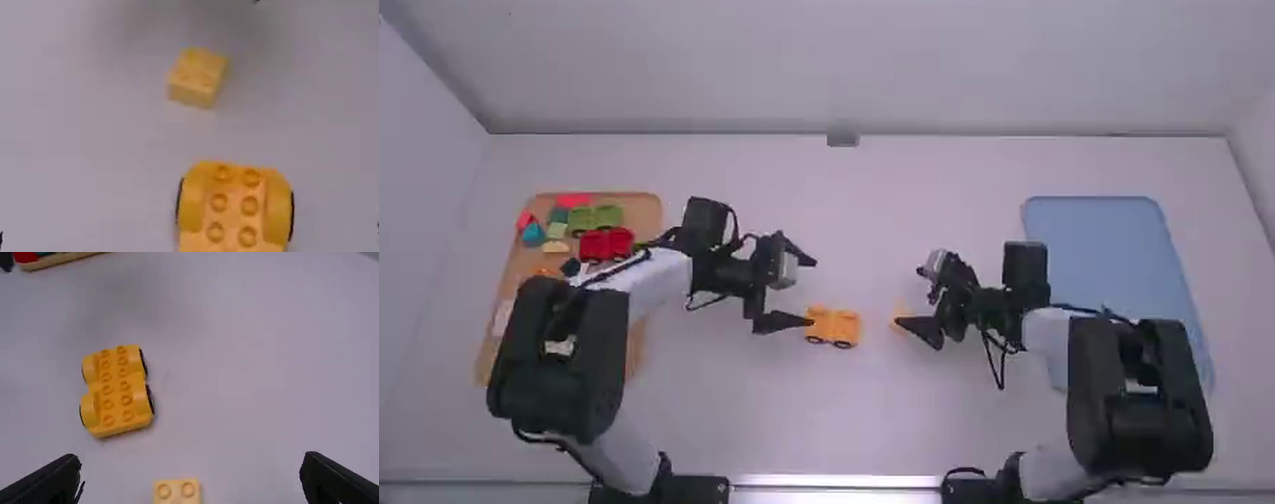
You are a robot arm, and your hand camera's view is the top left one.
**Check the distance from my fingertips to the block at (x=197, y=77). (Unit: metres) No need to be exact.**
0.18

